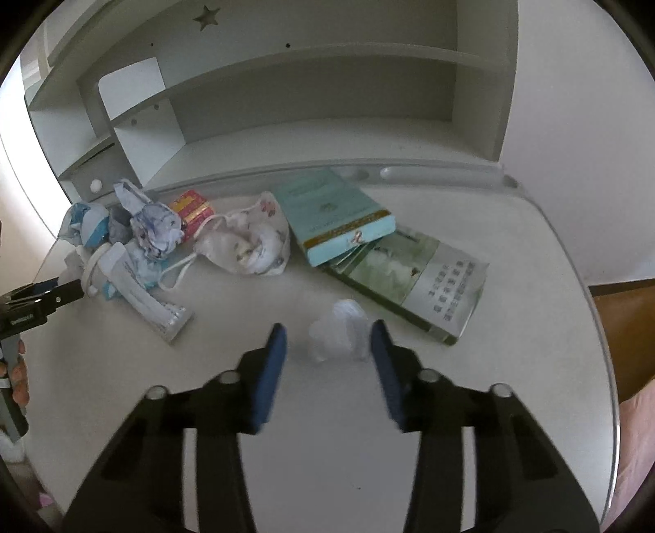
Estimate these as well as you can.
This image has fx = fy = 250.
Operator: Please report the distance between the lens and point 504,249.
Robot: approximately 16.7 cm
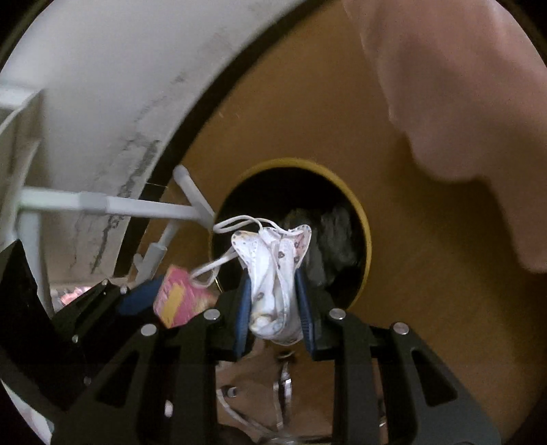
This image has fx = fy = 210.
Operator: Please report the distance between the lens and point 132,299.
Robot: approximately 13.6 cm
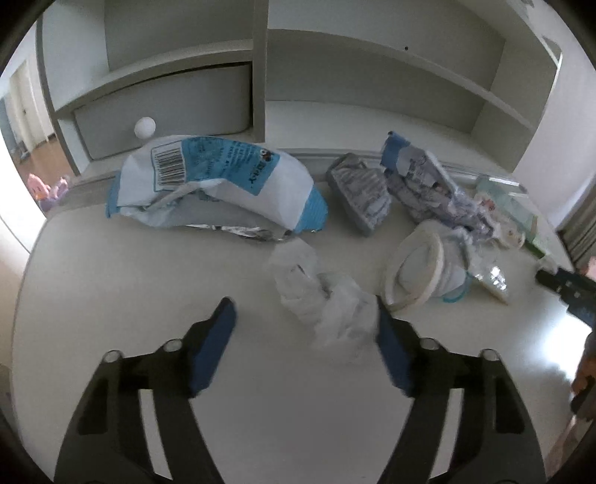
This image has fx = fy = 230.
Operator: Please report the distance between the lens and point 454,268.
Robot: approximately 11.8 cm
